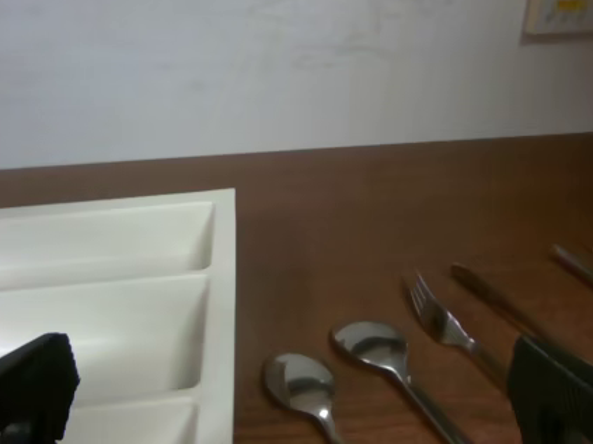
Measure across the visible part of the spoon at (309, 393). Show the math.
Actual size ~ 3.4 cm
Opposite edges: (296, 411), (328, 370)
Size in pixels = sqrt((328 - 296)**2 + (411 - 370)**2) = 52 px
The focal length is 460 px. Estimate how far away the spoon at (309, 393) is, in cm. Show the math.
Distance from the camera = focal length * actual size / size in pixels = 460 * 3.4 / 52 = 30.1 cm
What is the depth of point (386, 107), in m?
0.601
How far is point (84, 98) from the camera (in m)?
0.577
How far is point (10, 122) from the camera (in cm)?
58.7
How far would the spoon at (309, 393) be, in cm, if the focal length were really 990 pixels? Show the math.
Distance from the camera = focal length * actual size / size in pixels = 990 * 3.4 / 52 = 64.7 cm
